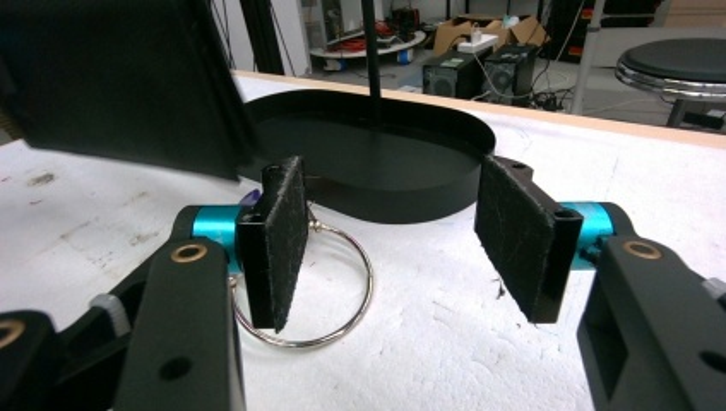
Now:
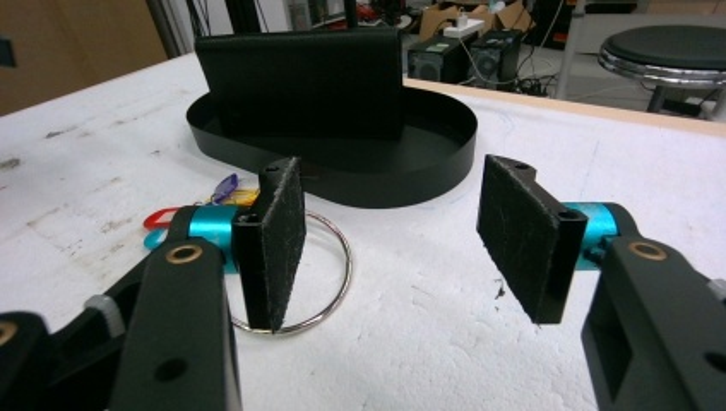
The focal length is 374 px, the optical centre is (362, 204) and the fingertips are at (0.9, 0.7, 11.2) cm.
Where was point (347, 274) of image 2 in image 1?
[369, 289]
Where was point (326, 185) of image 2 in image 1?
[345, 200]
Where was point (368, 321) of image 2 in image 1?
[390, 336]
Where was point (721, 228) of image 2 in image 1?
out of view
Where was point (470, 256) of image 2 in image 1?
[489, 271]
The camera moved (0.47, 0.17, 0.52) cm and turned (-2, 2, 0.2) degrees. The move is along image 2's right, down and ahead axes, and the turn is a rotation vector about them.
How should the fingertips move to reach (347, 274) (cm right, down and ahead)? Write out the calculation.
Same point in image 1: (369, 289)
Lens distortion: small
With the camera's turn undone = (369, 289) rotated by (2, -2, -0.2) degrees = (356, 275)
Disparity in x = 356 - 347 = 9 px, too small to triangulate
Depth by eye ≈ 22.0 cm
Right of the camera = (x - centre x) * depth / focal length = (347 - 362) * 22.0 / 374 = -0.9 cm
Down from the camera = (y - centre y) * depth / focal length = (274 - 204) * 22.0 / 374 = 4.1 cm
Offset = (right, down, depth) - fingertips = (-0.9, 4.1, 22.0) - (0.9, 0.7, 11.2) = (-1.8, 3.4, 10.8) cm
Would the fingertips close on that exact spot? no
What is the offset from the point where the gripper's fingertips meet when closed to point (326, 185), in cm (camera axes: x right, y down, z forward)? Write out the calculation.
Same point in image 1: (345, 200)
Lens distortion: small
With the camera's turn undone = (345, 200) rotated by (2, -2, -0.2) degrees = (332, 187)
Disparity in x = 332 - 326 = 6 px, too small to triangulate
Depth by eye ≈ 27.4 cm
Right of the camera = (x - centre x) * depth / focal length = (326 - 362) * 27.4 / 374 = -2.6 cm
Down from the camera = (y - centre y) * depth / focal length = (185 - 204) * 27.4 / 374 = -1.4 cm
Offset = (right, down, depth) - fingertips = (-2.6, -1.4, 27.4) - (0.9, 0.7, 11.2) = (-3.5, -2.1, 16.2) cm
Would the fingertips close on that exact spot? no
